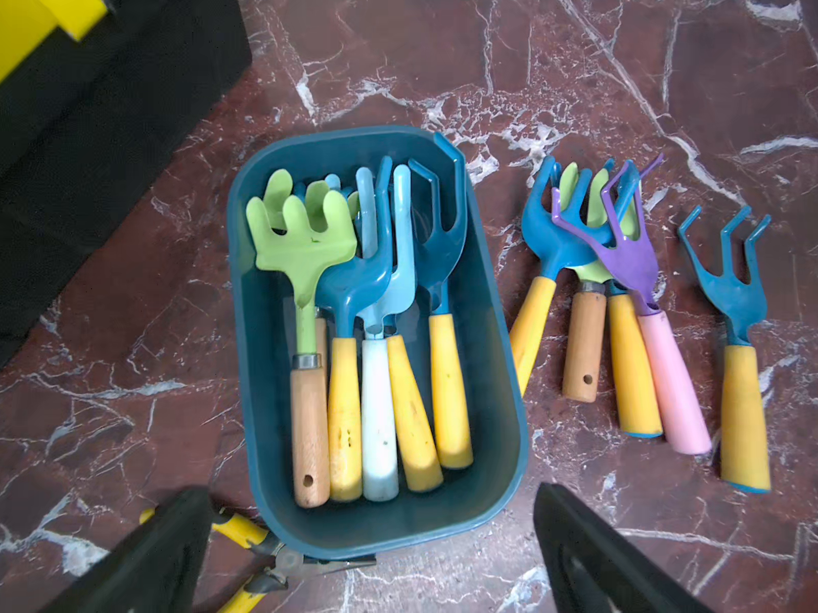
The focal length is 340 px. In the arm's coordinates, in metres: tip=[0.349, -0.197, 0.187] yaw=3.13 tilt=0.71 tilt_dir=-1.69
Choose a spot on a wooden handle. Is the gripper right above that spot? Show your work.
Wooden handle: pixel (308, 401)
Where the gripper would land: (352, 438)
Gap right in the image ≈ -0.028 m
Gap up in the image ≈ 0.023 m
Image right, in the arm's axes = (cos(yaw), sin(yaw)) = (cos(3.13), sin(3.13)) = (-1.000, 0.012)
Image up, in the arm's axes = (-sin(yaw), cos(yaw)) = (-0.012, -1.000)
Move = gap right * image right + gap up * image up = -0.028 * (-1.000, 0.012) + 0.023 * (-0.012, -1.000) = (0.028, -0.023) m
New position = tip + move = (0.349, -0.197) + (0.028, -0.023) = (0.377, -0.220) m
Distance to move = sqrt(0.028^2 + (-0.023)^2) = 0.036 m
Lined up (within 0.02 m)? 0.036 >= 0.02, so no
